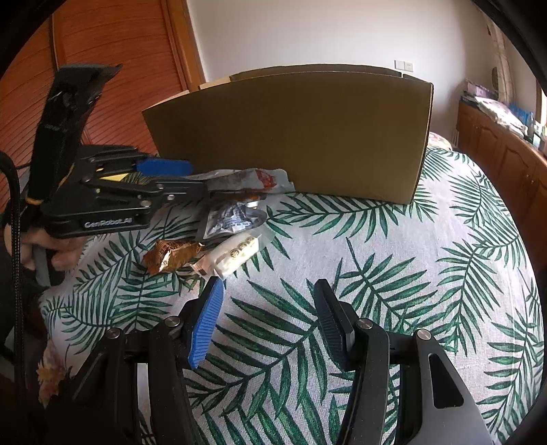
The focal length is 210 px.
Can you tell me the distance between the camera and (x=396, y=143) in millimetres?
140

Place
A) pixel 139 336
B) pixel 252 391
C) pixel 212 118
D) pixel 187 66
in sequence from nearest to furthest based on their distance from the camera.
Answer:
1. pixel 139 336
2. pixel 252 391
3. pixel 212 118
4. pixel 187 66

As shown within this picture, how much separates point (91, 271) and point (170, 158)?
17.7cm

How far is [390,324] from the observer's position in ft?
0.353

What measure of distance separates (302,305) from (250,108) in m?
0.163

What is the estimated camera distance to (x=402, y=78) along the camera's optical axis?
10.0 cm

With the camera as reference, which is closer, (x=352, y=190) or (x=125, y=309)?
(x=125, y=309)

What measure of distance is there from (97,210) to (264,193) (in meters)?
0.160

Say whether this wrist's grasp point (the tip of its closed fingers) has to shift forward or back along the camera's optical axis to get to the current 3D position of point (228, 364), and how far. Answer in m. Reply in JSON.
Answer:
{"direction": "back", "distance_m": 0.020}

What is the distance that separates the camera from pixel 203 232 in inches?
7.09

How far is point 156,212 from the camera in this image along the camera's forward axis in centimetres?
24.3

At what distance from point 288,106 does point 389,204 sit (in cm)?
13.4

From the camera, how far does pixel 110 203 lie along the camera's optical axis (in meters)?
0.111

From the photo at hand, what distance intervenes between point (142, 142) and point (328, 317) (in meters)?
1.079

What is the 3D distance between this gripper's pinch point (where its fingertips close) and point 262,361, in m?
0.049

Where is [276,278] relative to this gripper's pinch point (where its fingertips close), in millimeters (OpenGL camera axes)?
(5, -1, -22)

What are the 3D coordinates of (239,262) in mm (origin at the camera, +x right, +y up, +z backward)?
(-21, -26, -156)

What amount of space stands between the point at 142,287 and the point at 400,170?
0.835ft

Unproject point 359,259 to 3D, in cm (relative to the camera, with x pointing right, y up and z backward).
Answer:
(7.0, -2.5, -14.8)

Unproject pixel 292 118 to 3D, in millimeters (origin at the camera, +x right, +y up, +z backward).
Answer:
(21, 91, -158)

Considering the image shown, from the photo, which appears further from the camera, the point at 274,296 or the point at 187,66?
the point at 187,66

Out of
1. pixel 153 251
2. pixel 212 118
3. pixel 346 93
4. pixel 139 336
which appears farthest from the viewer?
pixel 212 118

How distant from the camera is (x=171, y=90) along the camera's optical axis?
0.907m

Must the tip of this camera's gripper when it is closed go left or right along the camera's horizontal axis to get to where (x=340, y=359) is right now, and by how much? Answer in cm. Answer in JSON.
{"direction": "right", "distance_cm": 2.6}

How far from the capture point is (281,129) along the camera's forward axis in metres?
0.170

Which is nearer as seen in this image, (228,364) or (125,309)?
(228,364)

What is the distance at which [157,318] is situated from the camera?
5.40 inches
